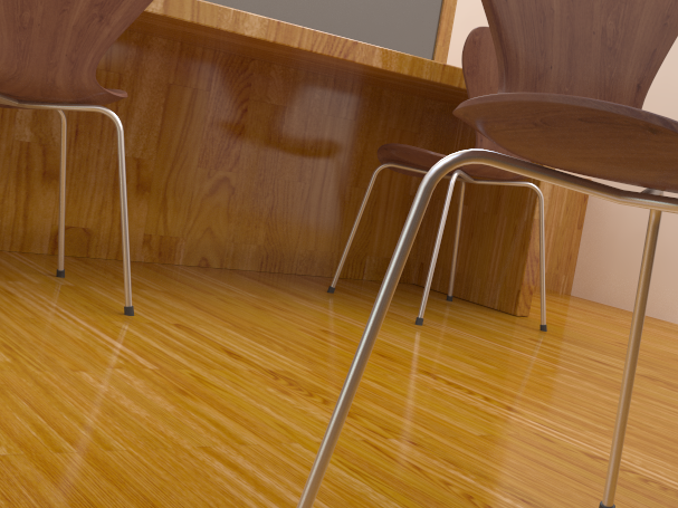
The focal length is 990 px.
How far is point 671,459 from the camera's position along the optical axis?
1382mm

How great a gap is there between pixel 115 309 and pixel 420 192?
44.4 inches

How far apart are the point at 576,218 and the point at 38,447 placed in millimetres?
2706

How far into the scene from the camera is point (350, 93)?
2.77 metres

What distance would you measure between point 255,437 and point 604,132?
67 cm

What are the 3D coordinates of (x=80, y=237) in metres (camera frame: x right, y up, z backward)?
(-0.62, 0.04, -2.40)

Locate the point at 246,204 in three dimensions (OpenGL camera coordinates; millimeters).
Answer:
(-247, 131, -2647)

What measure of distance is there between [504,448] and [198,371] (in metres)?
0.45

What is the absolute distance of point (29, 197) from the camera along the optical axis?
2320 mm

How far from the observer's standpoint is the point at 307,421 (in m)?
1.27

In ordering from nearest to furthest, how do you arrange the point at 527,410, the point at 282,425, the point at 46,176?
the point at 282,425 → the point at 527,410 → the point at 46,176

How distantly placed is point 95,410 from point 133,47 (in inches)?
55.8

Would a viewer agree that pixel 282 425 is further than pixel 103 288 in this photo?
No

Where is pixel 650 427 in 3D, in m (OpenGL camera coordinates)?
(0.49, -0.27, -1.57)

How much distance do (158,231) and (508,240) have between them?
37.0 inches

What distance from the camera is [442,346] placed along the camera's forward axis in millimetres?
1994

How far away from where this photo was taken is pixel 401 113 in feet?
9.47

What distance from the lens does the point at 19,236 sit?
91.4 inches

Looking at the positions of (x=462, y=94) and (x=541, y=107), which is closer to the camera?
(x=541, y=107)

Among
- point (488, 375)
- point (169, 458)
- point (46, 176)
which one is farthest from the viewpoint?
point (46, 176)

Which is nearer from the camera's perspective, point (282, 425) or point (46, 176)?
point (282, 425)

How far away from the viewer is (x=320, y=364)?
163cm

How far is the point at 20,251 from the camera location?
91.7 inches
